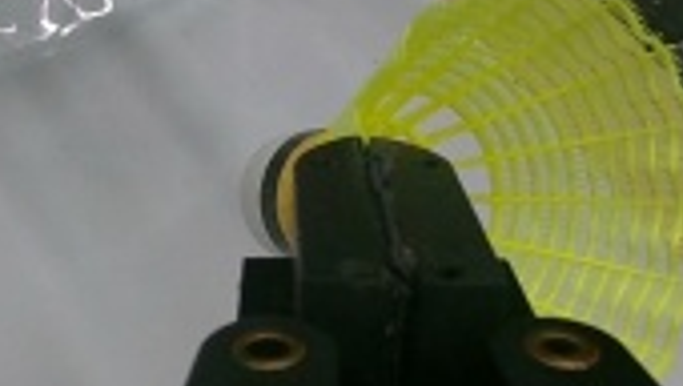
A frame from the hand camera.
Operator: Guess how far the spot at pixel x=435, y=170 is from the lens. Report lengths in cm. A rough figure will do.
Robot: 12
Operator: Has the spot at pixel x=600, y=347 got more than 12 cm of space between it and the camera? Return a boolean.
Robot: False
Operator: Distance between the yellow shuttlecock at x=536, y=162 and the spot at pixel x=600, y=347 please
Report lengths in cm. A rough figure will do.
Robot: 10
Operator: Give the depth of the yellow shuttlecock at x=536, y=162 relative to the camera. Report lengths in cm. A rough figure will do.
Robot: 17
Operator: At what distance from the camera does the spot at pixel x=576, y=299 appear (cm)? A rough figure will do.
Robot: 17
